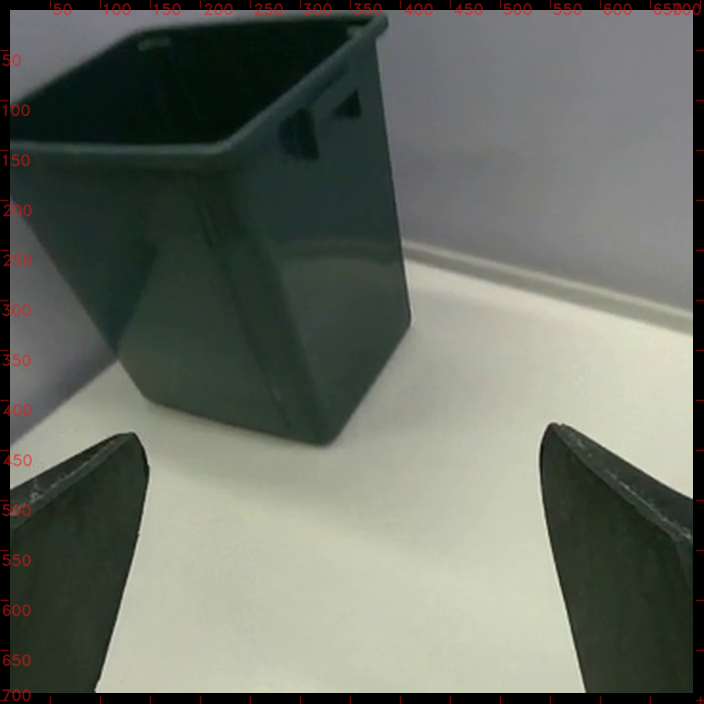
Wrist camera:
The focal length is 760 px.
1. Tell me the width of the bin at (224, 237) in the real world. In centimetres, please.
34
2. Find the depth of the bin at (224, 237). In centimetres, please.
57
